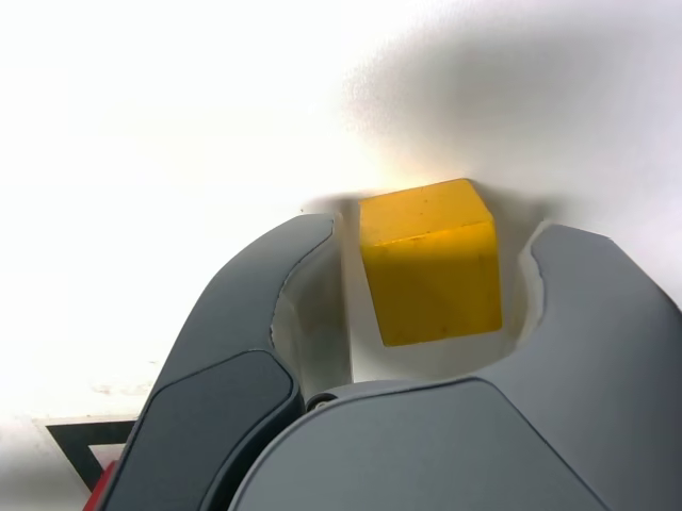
Is the gap between the camera and the yellow cube near (432,261) smaller than 20 cm? Yes
What's the depth of point (327,144) in this frame? Reply in plain English. Approximately 15.0 cm.
Report the depth value at point (390,169). Reply in plain English. That's 15.3 cm.
point (351,149) or point (53,446) nearer to camera
Reply in plain English. Point (351,149) is nearer the lens.
How much larger is the depth of point (603,160) than that of point (561,18)? Reply in plain English. 2.0 cm behind.
What's the camera depth reading for point (503,55)? Reply in plain English. Point (503,55) sits about 13.3 cm away.
Distance between point (327,144) and the yellow cube near (432,261) please
Reply in plain English. roughly 5.9 cm
